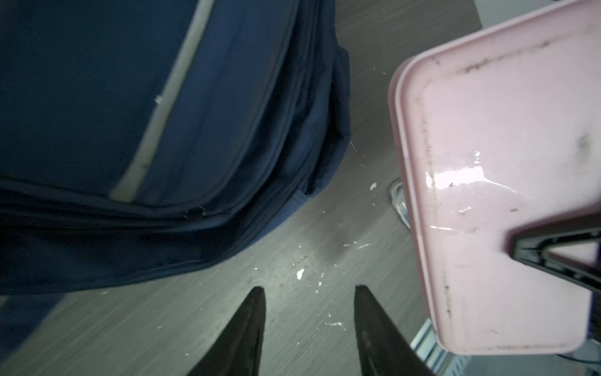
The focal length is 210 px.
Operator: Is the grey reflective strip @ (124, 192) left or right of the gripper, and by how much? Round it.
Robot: left 10 cm
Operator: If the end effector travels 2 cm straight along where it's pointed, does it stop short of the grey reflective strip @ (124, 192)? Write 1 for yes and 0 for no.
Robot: 1
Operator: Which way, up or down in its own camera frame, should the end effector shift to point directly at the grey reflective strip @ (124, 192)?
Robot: up
